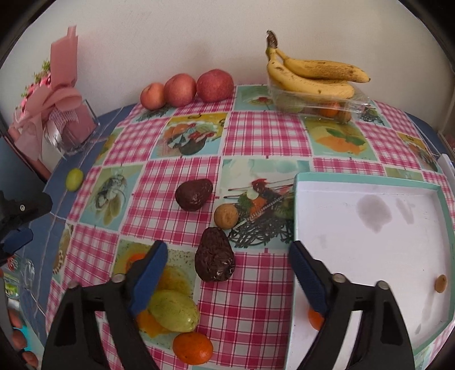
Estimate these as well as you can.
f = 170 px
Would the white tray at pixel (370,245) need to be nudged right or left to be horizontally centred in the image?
left
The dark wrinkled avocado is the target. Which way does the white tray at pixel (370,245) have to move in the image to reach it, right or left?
left
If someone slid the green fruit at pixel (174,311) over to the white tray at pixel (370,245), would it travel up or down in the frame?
up
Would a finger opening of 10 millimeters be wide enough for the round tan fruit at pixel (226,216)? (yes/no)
no
